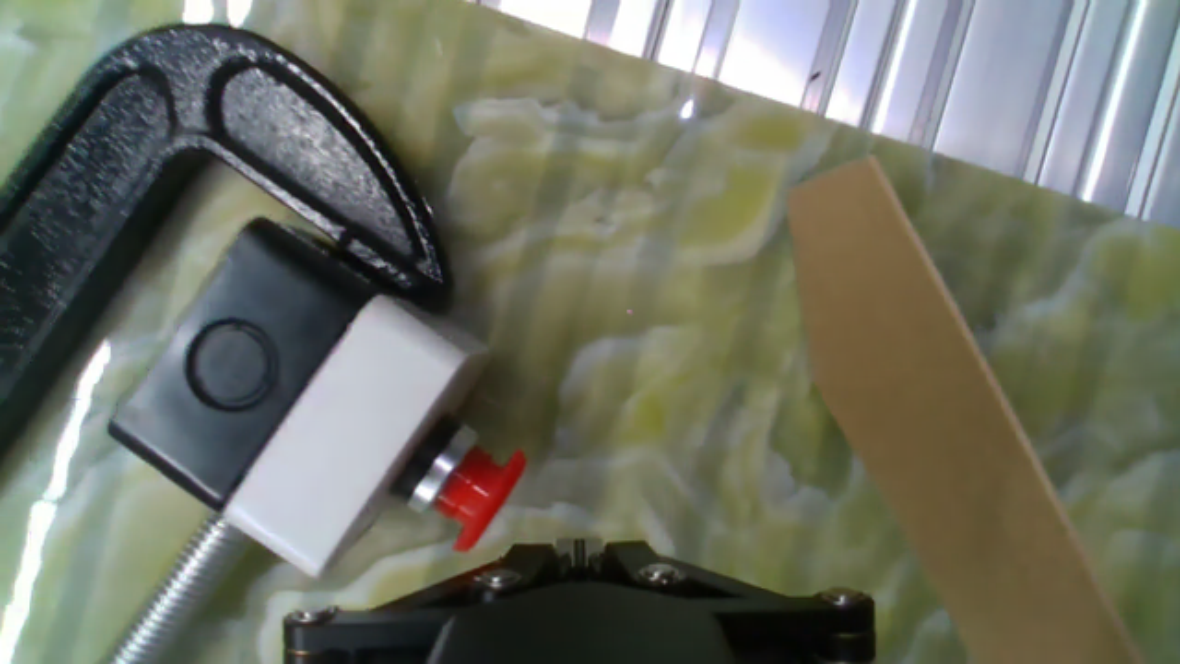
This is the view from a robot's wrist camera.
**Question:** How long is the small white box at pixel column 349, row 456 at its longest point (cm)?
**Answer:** 7.4 cm

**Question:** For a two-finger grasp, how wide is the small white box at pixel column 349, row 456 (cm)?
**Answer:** 3.3 cm

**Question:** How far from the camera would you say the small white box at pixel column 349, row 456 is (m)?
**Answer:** 0.221 m

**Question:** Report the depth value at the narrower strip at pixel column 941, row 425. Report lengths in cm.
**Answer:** 23.0 cm

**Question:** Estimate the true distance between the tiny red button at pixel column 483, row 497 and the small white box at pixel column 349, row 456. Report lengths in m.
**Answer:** 0.043 m

